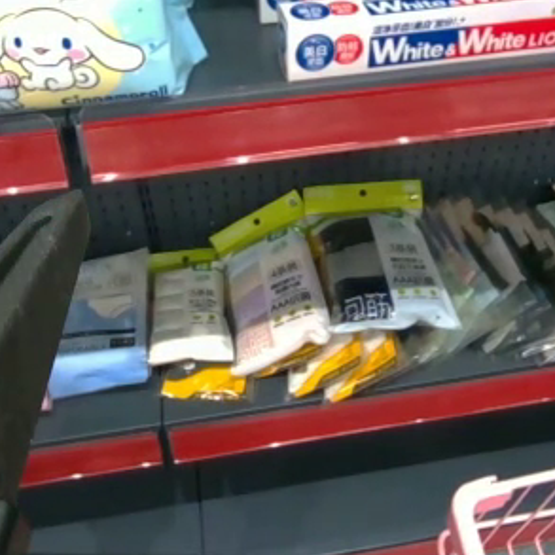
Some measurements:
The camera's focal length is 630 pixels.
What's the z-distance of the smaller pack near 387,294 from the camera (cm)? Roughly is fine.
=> 67
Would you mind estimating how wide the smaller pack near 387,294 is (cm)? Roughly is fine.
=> 13
